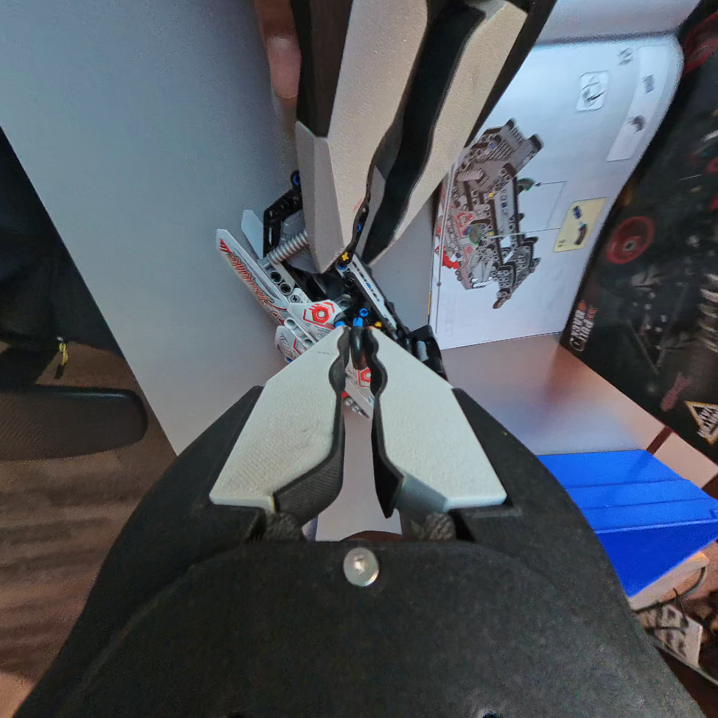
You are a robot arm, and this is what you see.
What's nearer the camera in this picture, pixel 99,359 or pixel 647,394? pixel 647,394
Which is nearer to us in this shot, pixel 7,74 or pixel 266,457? pixel 266,457
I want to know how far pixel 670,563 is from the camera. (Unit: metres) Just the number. 0.385
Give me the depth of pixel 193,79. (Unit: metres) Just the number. 0.154
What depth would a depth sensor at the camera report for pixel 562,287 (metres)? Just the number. 0.251
